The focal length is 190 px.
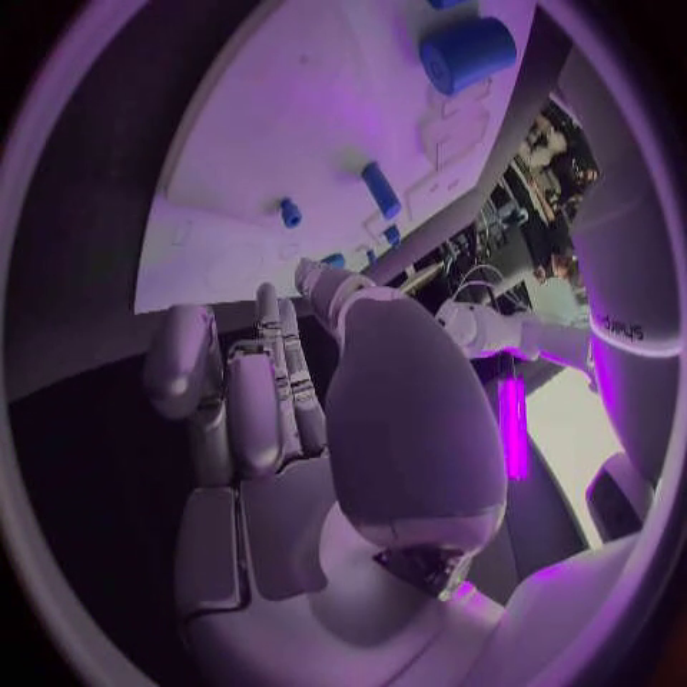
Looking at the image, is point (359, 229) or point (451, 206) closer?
point (359, 229)

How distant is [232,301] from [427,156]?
0.27 m

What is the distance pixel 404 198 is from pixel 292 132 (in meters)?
0.19

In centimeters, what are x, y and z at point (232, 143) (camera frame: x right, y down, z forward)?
(-5.6, -8.4, 7.1)

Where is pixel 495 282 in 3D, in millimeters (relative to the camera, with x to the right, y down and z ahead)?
(1159, -362, 1122)

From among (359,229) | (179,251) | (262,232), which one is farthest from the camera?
(359,229)

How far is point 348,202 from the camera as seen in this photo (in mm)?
182

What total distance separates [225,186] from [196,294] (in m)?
0.12

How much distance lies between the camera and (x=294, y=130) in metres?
0.09

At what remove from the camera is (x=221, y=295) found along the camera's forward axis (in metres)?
0.20

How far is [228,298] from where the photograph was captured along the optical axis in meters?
0.21

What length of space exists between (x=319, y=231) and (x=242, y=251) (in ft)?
0.28

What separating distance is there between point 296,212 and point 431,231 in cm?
43.9

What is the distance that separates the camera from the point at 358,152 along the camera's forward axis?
0.13 metres

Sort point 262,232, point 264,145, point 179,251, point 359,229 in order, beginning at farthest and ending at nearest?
1. point 359,229
2. point 262,232
3. point 179,251
4. point 264,145

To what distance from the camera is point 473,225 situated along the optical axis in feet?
2.34

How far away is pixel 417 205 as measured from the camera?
10.00 inches

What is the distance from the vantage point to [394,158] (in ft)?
0.49

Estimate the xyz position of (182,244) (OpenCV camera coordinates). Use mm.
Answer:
(-116, -59, 107)

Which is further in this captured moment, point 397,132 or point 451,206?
point 451,206

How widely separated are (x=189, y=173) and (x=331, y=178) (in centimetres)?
10.8

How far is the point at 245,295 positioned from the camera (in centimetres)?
23.4

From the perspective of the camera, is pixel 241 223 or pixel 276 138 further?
pixel 241 223
